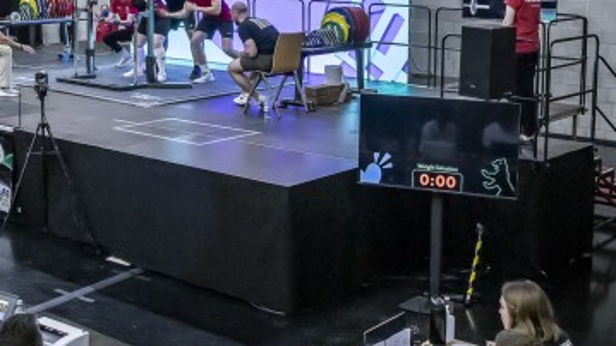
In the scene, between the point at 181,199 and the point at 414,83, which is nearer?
the point at 181,199

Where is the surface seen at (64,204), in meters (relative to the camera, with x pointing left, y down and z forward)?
(2.06, 0.27, 9.55)

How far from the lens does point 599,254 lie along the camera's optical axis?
939 cm

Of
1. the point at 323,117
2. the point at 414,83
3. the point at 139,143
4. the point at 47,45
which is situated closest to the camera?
the point at 139,143

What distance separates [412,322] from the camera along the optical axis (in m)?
7.72

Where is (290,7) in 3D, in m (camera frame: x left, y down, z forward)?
(0.24, -2.36, 16.02)

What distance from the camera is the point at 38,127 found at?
9609 mm

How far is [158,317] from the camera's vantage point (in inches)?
309

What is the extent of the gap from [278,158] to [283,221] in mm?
1143

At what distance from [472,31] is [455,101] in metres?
1.60

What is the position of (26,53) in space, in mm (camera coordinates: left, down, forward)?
(4293, -1821, 17259)

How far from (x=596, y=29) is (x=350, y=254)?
6511 mm

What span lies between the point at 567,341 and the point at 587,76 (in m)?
9.81

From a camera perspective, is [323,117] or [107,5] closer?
[323,117]

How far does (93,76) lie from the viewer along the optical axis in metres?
13.8

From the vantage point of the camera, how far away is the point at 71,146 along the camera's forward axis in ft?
30.7

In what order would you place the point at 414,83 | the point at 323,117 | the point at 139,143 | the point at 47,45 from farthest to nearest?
the point at 47,45 > the point at 414,83 > the point at 323,117 > the point at 139,143

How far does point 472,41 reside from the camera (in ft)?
27.9

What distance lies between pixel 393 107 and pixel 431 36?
25.3ft

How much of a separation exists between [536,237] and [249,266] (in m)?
2.26

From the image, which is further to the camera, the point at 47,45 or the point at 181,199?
the point at 47,45

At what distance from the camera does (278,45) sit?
450 inches

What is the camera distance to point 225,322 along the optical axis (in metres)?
7.78
